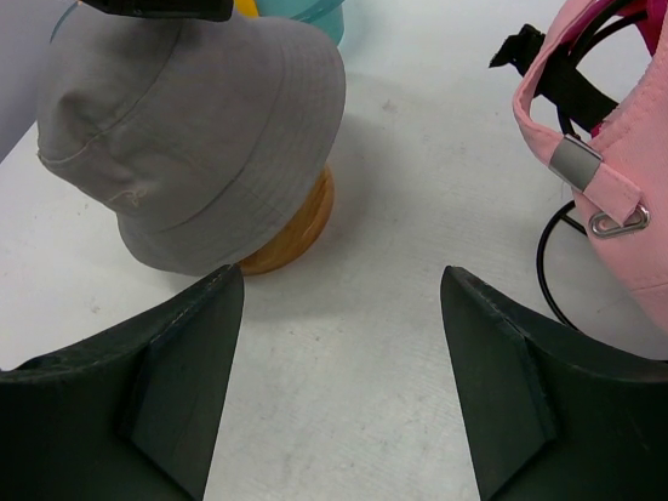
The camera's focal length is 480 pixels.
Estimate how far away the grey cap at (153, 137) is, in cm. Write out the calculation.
Real size ≈ 18.7 cm
Opposite edges: (37, 123), (325, 158)
Size in the image = sqrt((325 - 37)^2 + (158 - 123)^2) = 290 px
Distance from the camera = focal length * real size / size in the image = 480 * 18.7 / 290 = 31.0 cm
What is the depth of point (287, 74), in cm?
33.0
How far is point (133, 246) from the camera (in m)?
0.37
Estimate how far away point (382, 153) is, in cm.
47.0
